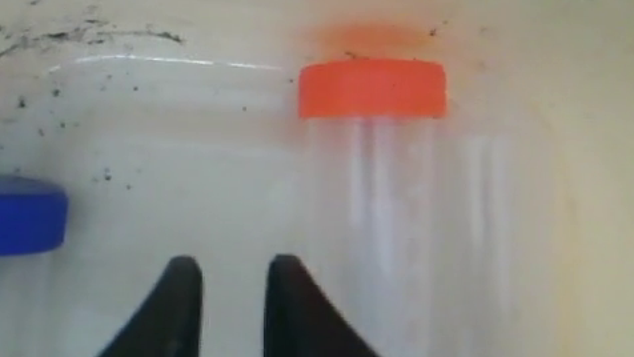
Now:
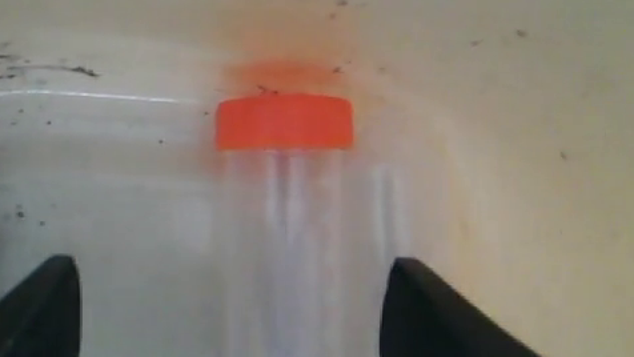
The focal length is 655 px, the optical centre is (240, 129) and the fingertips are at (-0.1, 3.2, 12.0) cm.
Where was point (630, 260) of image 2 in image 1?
out of view
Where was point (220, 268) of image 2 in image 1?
[303, 238]
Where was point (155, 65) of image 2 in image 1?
[242, 30]
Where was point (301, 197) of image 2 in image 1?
[388, 168]
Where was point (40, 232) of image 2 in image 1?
[127, 196]
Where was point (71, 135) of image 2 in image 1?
[157, 100]
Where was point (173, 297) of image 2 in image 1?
[256, 266]
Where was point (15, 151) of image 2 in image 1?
[104, 115]
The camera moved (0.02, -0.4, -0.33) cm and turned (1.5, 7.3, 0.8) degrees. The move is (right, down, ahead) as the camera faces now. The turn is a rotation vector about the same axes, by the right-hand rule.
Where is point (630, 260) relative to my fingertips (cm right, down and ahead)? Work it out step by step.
Match in image 1: out of view, so can't triangulate
Estimated depth: about 11.5 cm
Right of the camera = (x - centre x) * depth / focal length = (630 - 240) * 11.5 / 655 = 6.8 cm
Down from the camera = (y - centre y) * depth / focal length = (260 - 129) * 11.5 / 655 = 2.3 cm
Offset = (right, down, depth) - fingertips = (6.8, 2.3, 11.5) - (-0.1, 3.2, 12.0) = (6.9, -0.9, -0.5) cm
Would the fingertips close on that exact spot? no
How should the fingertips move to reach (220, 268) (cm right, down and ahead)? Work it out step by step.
Match in image 1: (303, 238)
Lens distortion: small
Without the rotation = (303, 238) rotated by (-1.5, -7.3, -0.8) degrees = (221, 255)
Disparity in y = 255 - 268 = -13 px
Pixels from centre = 255 - 129 = 126 px
Depth = (focal length * move down - pixels from centre * move ahead) / disparity = (655 * (-0.4) - 126 * (-0.33)) / (-13) = (-262 - (-41.58)) / (-13) = -220.42 / (-13) = 17.0 cm
Right of the camera = (x - centre x) * depth / focal length = (220 - 240) * 17.0 / 655 = -0.5 cm
Down from the camera = (y - centre y) * depth / focal length = (268 - 129) * 17.0 / 655 = 3.6 cm
Offset = (right, down, depth) - fingertips = (-0.5, 3.6, 17.0) - (-0.1, 3.2, 12.0) = (-0.4, 0.4, 5.0) cm
Would the fingertips close on that exact spot? no
